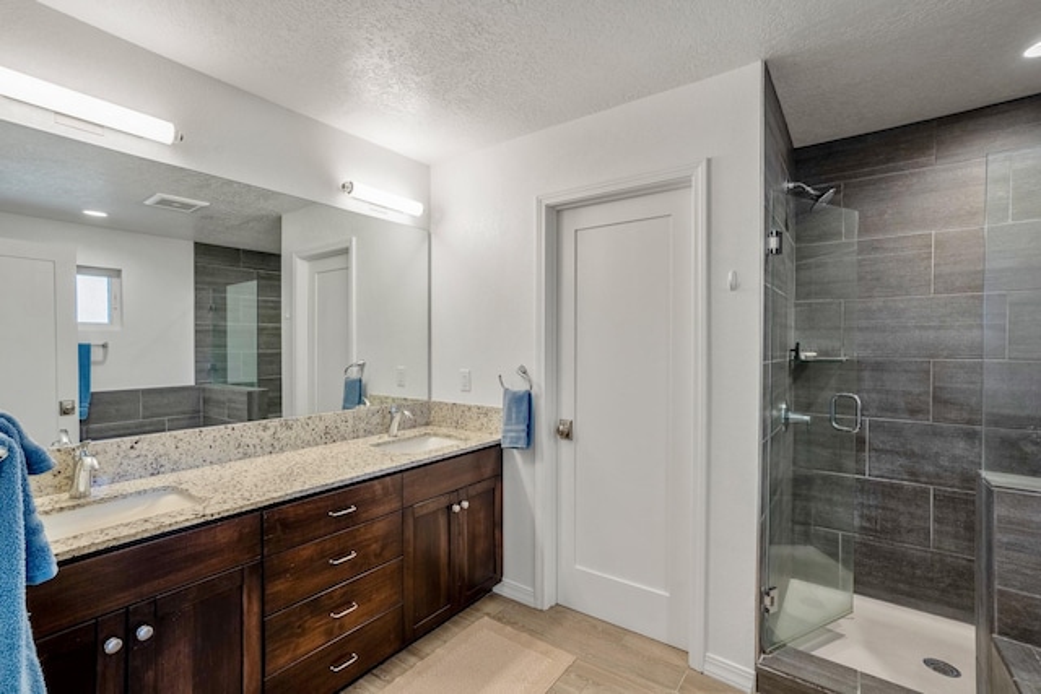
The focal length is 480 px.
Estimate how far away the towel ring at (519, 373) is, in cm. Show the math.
Edge pixels: (498, 379), (532, 379)
Physical size ≈ 18.5 cm
Size in the image = 532 − 498 = 34 px
Distance = focal length × physical size ÷ size in the image = 480 × 18.5 ÷ 34 = 261.2 cm
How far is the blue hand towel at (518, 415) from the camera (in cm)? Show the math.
Edge pixels: (518, 389), (516, 449)
Physical size ≈ 31.5 cm
Size in the image = √((518 − 516)² + (449 − 389)²) = 60 px
Distance = focal length × physical size ÷ size in the image = 480 × 31.5 ÷ 60 = 252.0 cm
